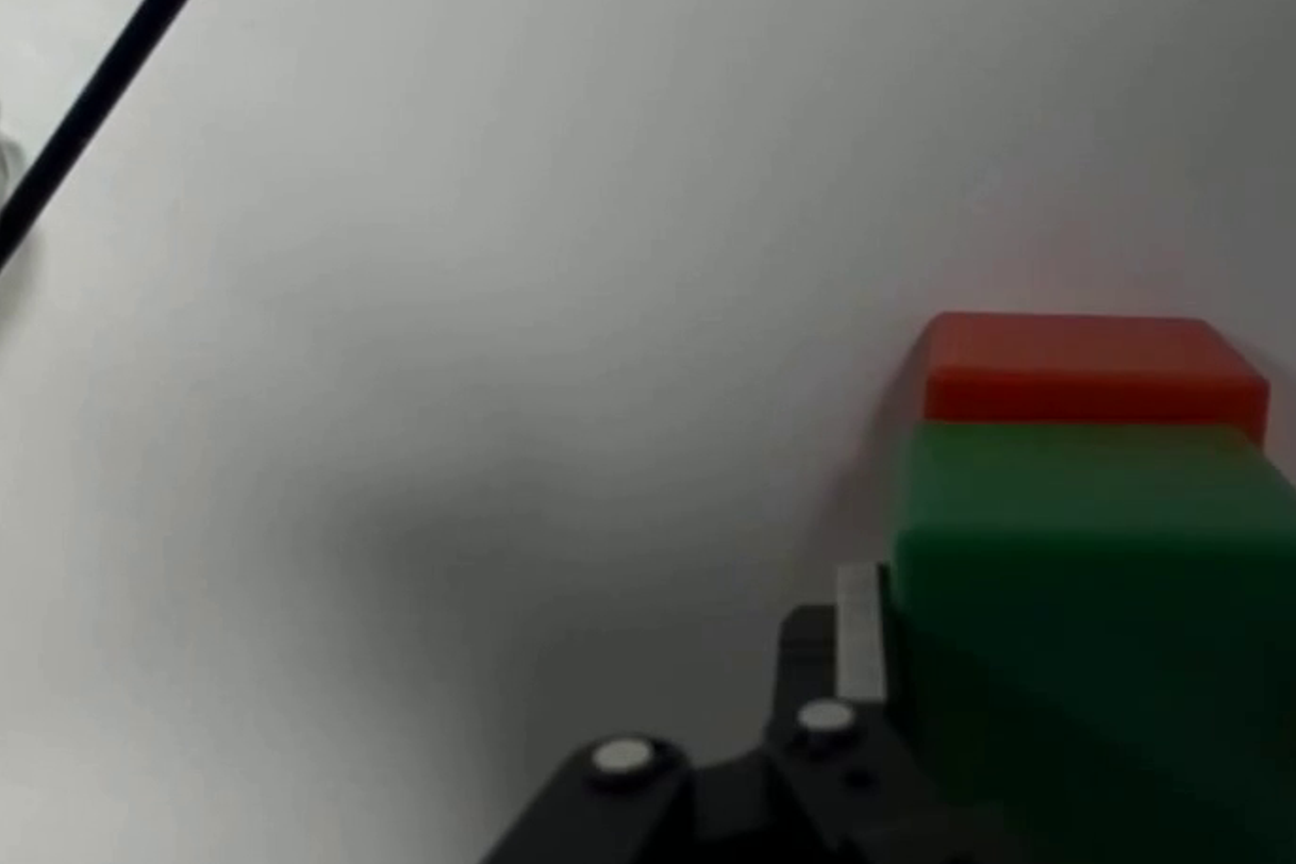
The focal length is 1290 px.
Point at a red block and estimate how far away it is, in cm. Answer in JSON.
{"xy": [1025, 368], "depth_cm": 19.5}
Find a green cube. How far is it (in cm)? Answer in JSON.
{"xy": [1117, 557], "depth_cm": 14.5}
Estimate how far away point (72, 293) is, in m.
0.249
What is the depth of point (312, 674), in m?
0.270
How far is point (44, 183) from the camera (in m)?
0.244
